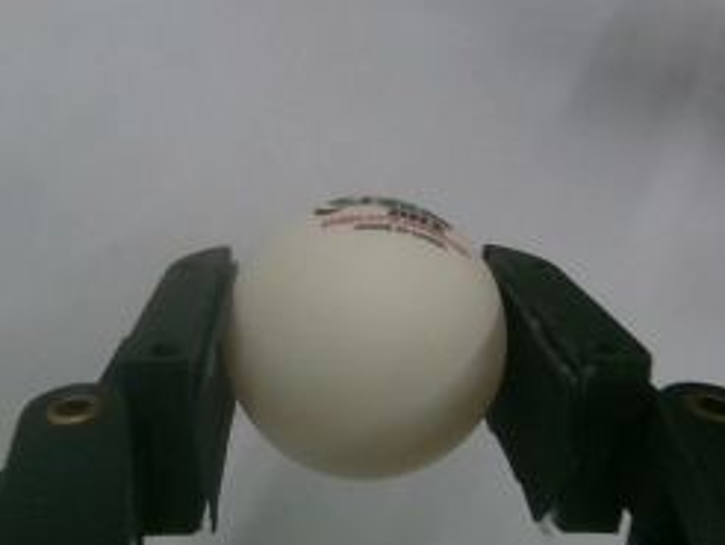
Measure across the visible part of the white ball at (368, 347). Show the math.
Actual size ≈ 3.3 cm
Endpoints: (368, 201), (368, 478)
Size in the image = 478 − 201 = 277 px
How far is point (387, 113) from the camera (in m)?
0.238
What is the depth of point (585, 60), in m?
0.286
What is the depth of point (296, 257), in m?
0.075
